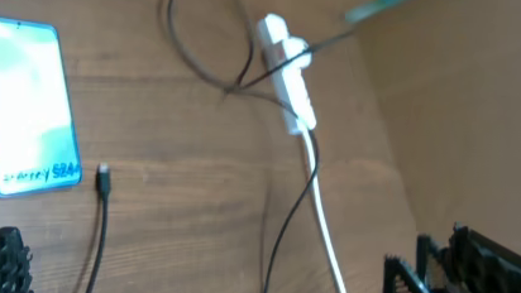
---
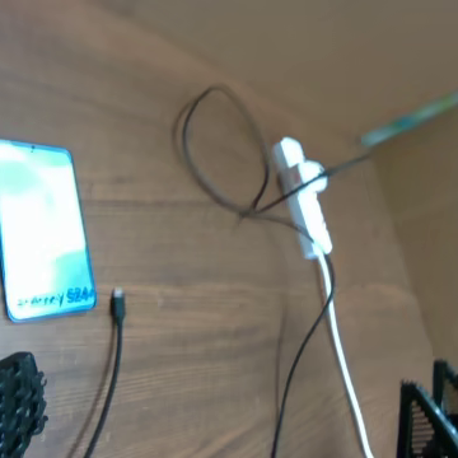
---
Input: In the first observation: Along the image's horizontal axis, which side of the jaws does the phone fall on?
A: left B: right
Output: A
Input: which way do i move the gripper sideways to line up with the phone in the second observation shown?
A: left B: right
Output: A
